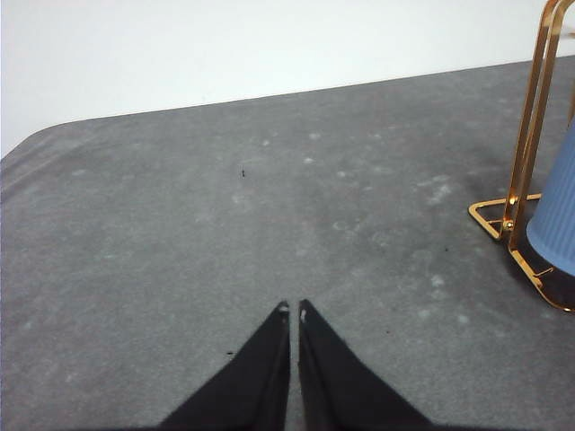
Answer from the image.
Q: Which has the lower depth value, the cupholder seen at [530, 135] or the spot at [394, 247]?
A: cupholder seen at [530, 135]
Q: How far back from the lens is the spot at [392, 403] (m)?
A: 0.073
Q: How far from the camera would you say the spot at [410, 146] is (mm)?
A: 479
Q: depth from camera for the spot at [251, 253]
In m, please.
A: 0.340
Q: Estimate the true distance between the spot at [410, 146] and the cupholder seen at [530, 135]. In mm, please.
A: 217
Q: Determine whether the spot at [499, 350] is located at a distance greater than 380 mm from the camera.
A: Nope.
